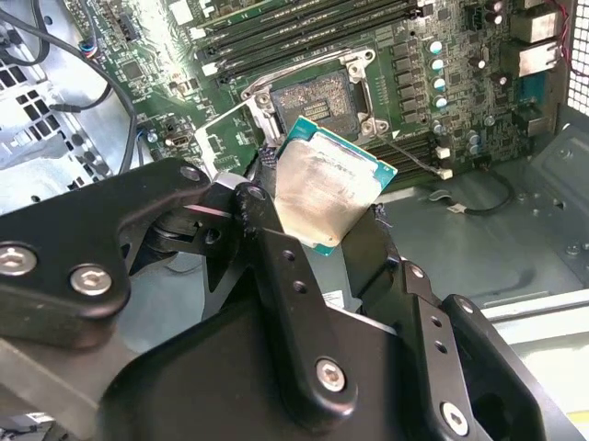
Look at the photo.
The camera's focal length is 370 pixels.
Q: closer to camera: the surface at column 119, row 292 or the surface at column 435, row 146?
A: The surface at column 119, row 292
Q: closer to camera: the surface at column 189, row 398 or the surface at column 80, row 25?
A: The surface at column 189, row 398
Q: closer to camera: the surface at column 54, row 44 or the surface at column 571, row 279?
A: The surface at column 571, row 279
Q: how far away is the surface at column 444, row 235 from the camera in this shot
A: 27.1 cm
